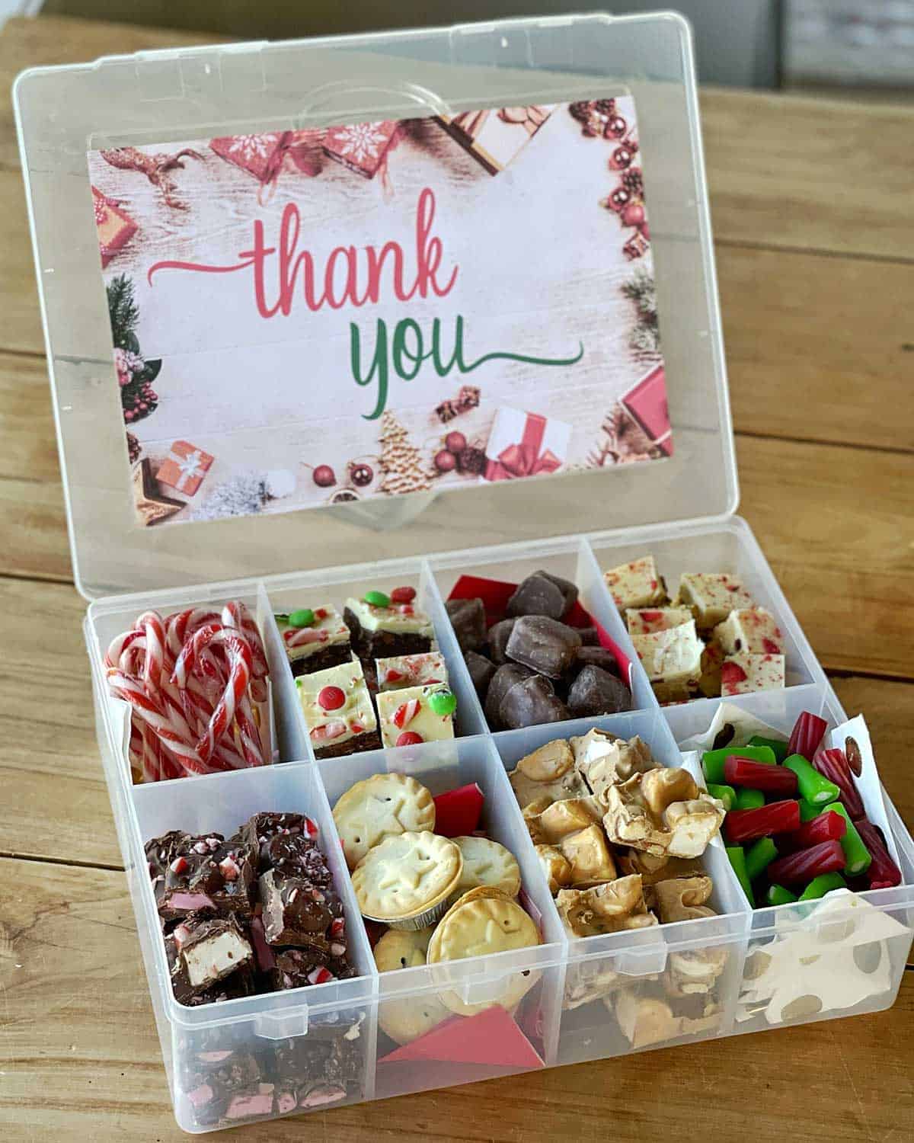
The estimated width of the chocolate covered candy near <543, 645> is 0.030 m.
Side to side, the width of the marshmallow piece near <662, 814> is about 0.047 m.
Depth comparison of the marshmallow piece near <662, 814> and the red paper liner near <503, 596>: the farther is the red paper liner.
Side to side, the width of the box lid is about 0.313 m.
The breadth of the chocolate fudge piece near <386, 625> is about 0.042 m.
